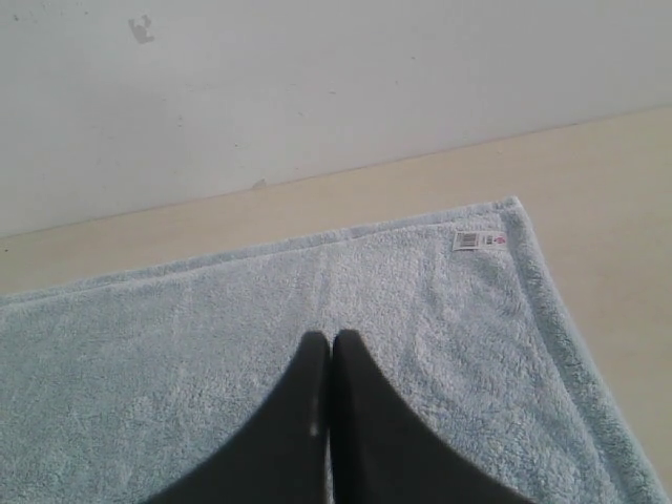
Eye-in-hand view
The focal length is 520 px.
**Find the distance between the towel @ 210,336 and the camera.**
approximately 461 mm

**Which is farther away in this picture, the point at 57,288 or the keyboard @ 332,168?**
no keyboard in this image

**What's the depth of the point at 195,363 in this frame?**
approximately 435 mm

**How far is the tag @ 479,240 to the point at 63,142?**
approximately 580 mm

